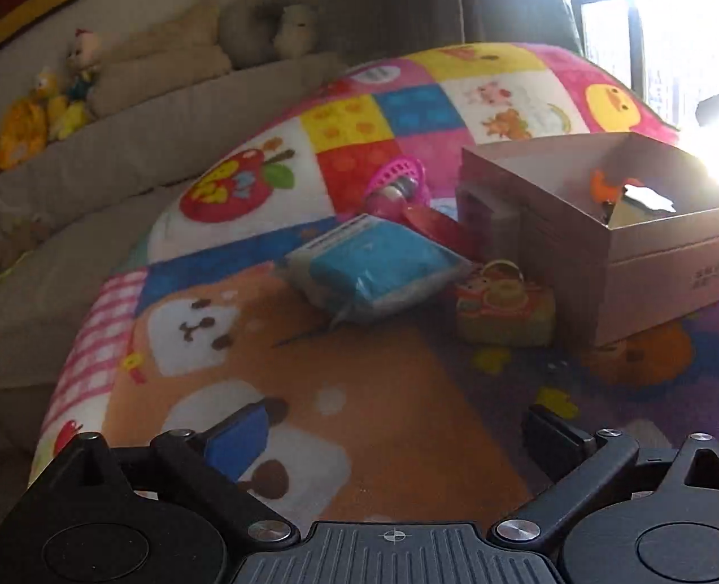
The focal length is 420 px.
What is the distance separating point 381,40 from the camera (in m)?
1.209

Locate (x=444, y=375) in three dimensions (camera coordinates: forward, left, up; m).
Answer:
(0.209, -0.043, -0.042)

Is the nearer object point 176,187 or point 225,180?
point 225,180

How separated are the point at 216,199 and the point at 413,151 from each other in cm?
23.4

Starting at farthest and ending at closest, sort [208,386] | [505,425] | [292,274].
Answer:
1. [292,274]
2. [208,386]
3. [505,425]

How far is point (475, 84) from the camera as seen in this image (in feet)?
1.772

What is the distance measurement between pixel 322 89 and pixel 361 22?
2.845 ft

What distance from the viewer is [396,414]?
0.193 m

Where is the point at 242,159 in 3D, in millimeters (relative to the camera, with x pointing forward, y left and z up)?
(481, 143, 160)

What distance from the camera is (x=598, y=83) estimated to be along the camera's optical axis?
56.2cm

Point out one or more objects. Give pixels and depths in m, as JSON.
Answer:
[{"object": "blue tissue packet", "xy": [374, 266], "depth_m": 0.230}, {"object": "small colourful purse toy", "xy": [505, 299], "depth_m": 0.213}, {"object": "play mat", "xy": [369, 383], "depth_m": 0.215}, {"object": "pink basket", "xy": [403, 175], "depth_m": 0.351}, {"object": "cardboard box", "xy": [673, 266], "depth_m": 0.180}]

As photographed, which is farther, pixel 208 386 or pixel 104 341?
pixel 104 341

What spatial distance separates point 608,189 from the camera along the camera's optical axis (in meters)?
0.320

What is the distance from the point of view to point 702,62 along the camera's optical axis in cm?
156.5

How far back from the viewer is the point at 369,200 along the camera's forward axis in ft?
1.079

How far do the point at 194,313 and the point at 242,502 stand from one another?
0.859 ft

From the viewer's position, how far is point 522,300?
0.699 feet

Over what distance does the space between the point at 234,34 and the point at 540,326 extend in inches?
50.13
